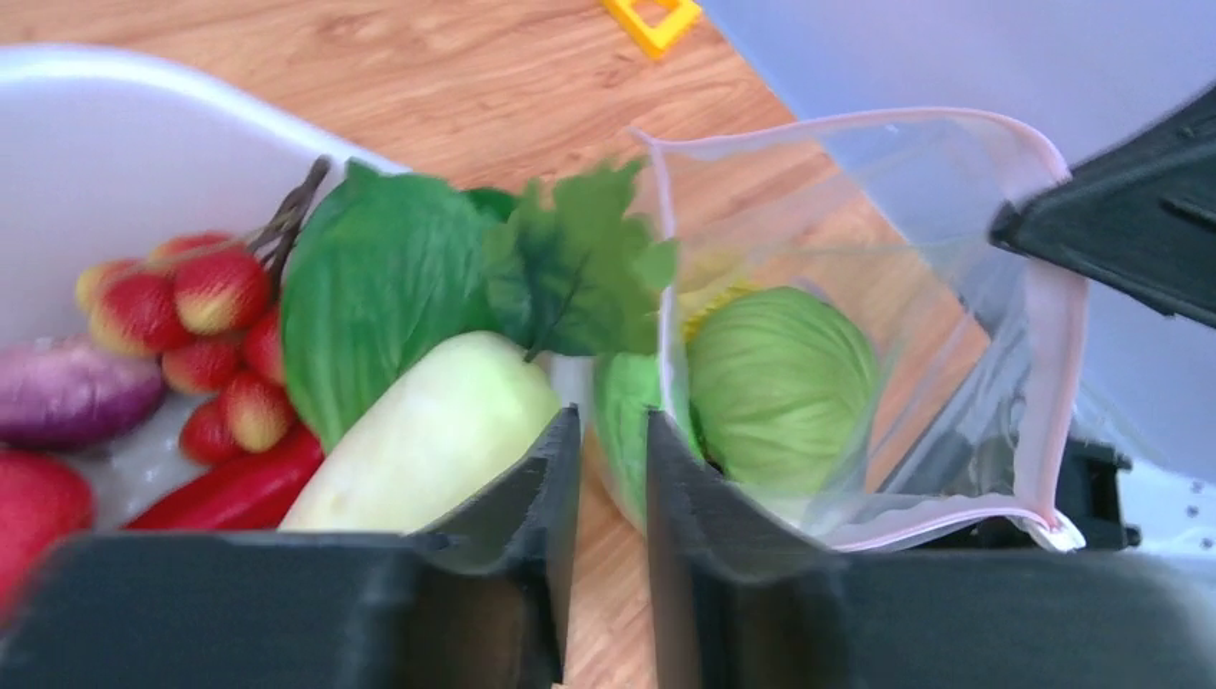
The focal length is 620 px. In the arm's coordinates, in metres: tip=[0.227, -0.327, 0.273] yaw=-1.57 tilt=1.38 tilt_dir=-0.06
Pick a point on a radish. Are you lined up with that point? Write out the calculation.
Radish: at (453, 424)
Where the gripper would land if it went straight down: (472, 569)
Gap right in the picture ≈ -0.032 m
Gap up in the picture ≈ 0.022 m
Picture right, in the arm's axes = (cos(yaw), sin(yaw)) = (cos(-1.57), sin(-1.57)) = (0.001, -1.000)
Picture up, in the arm's axes = (-sin(yaw), cos(yaw)) = (1.000, 0.001)
Move = gap right · picture right + gap up · picture up = -0.032 · (0.001, -1.000) + 0.022 · (1.000, 0.001) = (0.022, 0.032) m
New position = tip + move = (0.227, -0.327) + (0.022, 0.032) = (0.249, -0.295) m
Length of the move = √(0.022² + 0.032²) = 0.039 m
Lined up (within 0.02 m)? 0.039 ≥ 0.02, so no
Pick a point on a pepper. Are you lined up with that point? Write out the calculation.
Pepper: at (238, 498)
Where the gripper would land if it went straight down: (472, 569)
Gap right in the picture ≈ -0.116 m
Gap up in the picture ≈ 0.014 m
Picture right, in the arm's axes = (cos(yaw), sin(yaw)) = (cos(-1.57), sin(-1.57)) = (0.001, -1.000)
Picture up, in the arm's axes = (-sin(yaw), cos(yaw)) = (1.000, 0.001)
Move = gap right · picture right + gap up · picture up = -0.116 · (0.001, -1.000) + 0.014 · (1.000, 0.001) = (0.014, 0.116) m
New position = tip + move = (0.227, -0.327) + (0.014, 0.116) = (0.241, -0.211) m
Length of the move = √(0.014² + 0.116²) = 0.117 m
Lined up (within 0.02 m)? 0.117 ≥ 0.02, so no
